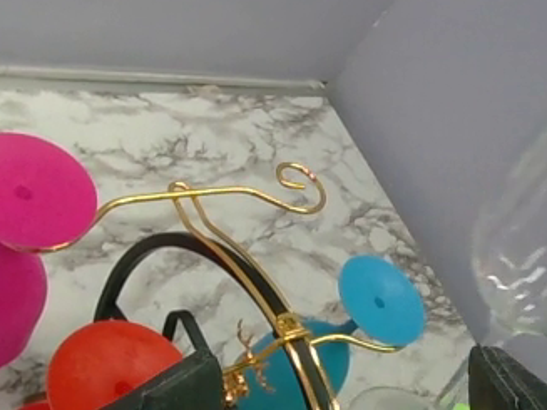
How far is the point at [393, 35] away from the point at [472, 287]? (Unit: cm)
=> about 41.5 centimetres
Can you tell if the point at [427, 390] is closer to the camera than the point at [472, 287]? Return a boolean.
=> true
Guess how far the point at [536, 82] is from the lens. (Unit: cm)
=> about 88.2 centimetres
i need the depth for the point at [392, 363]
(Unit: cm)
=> about 82.2 centimetres
